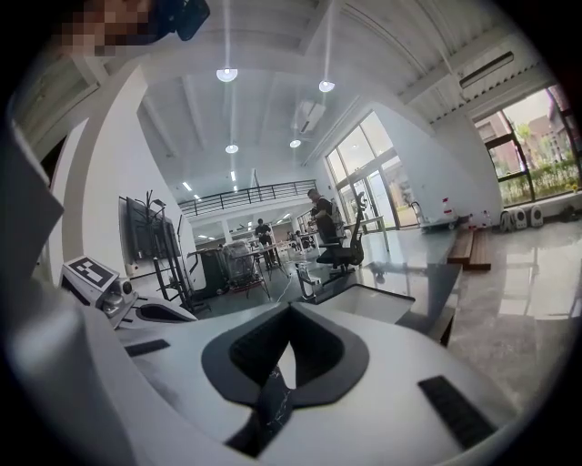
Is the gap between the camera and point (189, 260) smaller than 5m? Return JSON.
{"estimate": true}
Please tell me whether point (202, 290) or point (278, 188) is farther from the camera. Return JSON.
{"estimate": "point (278, 188)"}
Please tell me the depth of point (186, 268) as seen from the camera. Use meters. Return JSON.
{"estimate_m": 2.17}
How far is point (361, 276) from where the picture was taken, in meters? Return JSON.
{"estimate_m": 0.64}
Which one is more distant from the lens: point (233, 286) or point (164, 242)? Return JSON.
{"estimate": "point (233, 286)"}
